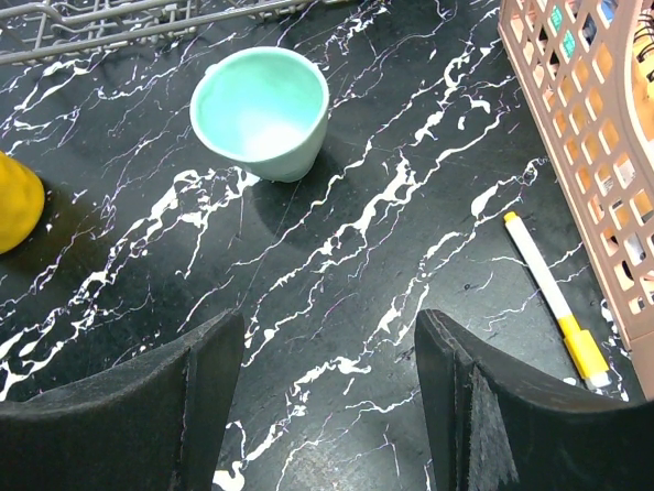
Given the location of the dish rack at (100, 26), what camera-frame translation (left/right, up/down, forward/back) would bring the teal cup at (262, 110) to it? Answer: 172 mm to the left, 112 mm up, 87 mm forward
Looking at this image, would you say the orange perforated organizer at (595, 165) sits within 230 mm of the gripper's fingertips in a direct line? Answer: yes
